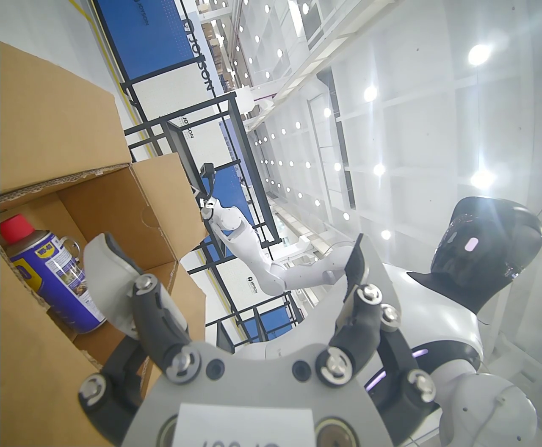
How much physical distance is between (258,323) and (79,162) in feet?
5.626

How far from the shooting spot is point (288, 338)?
526 millimetres

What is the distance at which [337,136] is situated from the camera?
561.1 cm

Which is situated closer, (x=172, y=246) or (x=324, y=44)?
(x=172, y=246)

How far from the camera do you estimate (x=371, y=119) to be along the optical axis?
4.598 meters

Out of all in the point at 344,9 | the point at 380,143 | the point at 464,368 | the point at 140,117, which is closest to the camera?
the point at 464,368

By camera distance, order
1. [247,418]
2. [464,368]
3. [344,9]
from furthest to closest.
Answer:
[344,9] → [464,368] → [247,418]

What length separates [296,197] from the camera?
314.11 inches

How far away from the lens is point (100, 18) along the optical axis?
6.953ft

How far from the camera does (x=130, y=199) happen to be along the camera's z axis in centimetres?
40.3

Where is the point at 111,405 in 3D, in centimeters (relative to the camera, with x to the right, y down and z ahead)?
(-5.0, 6.0, 6.3)

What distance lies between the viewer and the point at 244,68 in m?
6.748

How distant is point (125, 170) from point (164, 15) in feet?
10.512

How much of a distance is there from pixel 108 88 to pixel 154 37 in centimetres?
92.0

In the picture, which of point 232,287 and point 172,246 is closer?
point 172,246

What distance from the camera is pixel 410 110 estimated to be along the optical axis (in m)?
3.827

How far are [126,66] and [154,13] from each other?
711 mm

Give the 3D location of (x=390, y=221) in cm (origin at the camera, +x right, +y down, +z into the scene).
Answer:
(336.5, -14.4, 511.3)

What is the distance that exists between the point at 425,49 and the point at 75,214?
526.6 cm

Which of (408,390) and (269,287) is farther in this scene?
(269,287)

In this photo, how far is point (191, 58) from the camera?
8.079 ft

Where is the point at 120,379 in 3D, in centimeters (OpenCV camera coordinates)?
(-5.3, 5.8, 7.3)

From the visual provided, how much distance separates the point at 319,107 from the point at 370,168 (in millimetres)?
2362
